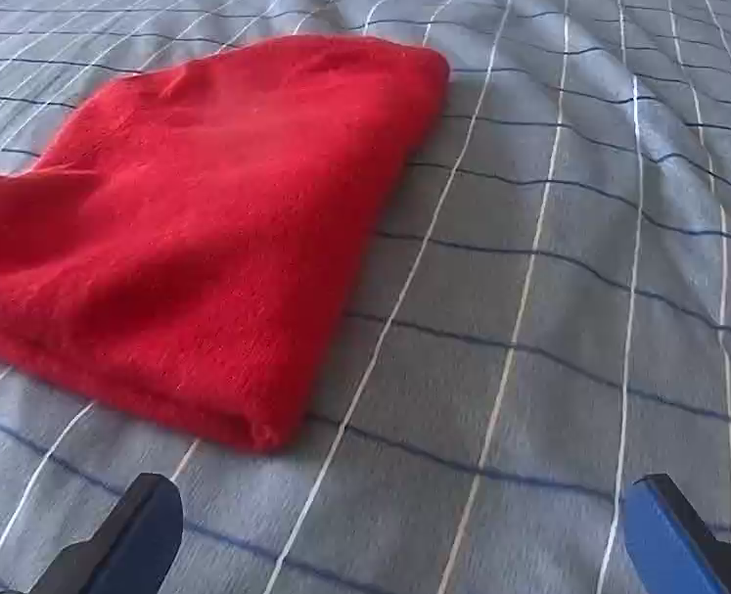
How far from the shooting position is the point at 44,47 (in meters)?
0.435

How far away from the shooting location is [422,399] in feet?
0.697

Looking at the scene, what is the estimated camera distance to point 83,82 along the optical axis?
0.387m

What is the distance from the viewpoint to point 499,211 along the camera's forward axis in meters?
0.274

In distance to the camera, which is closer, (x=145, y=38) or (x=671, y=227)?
(x=671, y=227)

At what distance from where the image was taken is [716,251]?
257mm

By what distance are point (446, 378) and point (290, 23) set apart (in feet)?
1.062

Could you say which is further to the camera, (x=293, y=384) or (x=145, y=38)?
(x=145, y=38)

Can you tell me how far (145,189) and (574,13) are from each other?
36.1 cm

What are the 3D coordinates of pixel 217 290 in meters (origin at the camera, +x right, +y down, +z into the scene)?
(-0.052, -0.003, 0.208)

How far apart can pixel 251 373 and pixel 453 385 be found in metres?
0.073

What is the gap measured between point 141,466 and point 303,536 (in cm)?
6.5

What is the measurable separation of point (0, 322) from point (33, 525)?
0.279 ft

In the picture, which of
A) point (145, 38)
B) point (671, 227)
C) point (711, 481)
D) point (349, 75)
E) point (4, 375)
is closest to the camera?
point (711, 481)

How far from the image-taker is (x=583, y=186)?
28.4 centimetres

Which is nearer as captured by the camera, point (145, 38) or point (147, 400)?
point (147, 400)

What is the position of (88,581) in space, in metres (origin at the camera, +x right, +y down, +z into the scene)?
(-0.041, 0.041, 0.075)

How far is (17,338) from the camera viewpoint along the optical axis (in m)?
0.223

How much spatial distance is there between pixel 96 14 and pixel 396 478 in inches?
19.80

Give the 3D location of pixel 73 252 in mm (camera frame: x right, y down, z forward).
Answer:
(-120, -19, 228)

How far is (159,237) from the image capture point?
220 millimetres

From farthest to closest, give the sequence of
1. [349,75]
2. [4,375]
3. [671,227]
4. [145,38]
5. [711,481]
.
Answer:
[145,38] > [349,75] > [671,227] > [4,375] > [711,481]

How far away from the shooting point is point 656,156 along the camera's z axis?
0.303 meters
